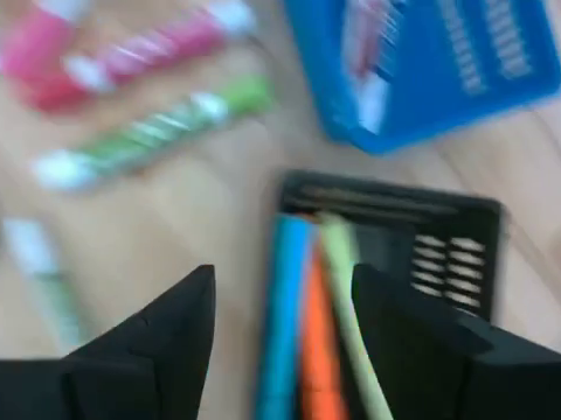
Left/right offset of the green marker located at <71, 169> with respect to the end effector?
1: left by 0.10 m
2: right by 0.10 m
1: left by 0.10 m

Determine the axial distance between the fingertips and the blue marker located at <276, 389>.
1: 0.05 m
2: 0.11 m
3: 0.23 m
1: 0.05 m

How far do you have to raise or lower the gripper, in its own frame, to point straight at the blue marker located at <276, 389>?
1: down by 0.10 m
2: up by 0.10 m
1: down by 0.10 m

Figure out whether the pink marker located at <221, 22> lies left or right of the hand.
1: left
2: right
1: left

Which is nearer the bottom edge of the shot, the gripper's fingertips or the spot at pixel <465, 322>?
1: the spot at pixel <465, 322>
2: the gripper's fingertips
1: the spot at pixel <465, 322>

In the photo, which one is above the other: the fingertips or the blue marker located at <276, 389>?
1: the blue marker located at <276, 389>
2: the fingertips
2: the fingertips

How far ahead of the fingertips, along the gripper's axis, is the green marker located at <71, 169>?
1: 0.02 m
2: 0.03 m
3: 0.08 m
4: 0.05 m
3: 0.08 m

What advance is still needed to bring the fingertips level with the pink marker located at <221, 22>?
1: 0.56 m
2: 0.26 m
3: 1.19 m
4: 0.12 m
4: 0.12 m

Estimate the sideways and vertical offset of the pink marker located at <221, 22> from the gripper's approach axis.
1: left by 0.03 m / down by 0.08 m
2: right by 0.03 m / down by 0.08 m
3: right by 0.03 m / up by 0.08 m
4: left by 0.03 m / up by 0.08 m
4: left by 0.03 m / up by 0.08 m

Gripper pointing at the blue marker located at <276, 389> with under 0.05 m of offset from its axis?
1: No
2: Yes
1: No

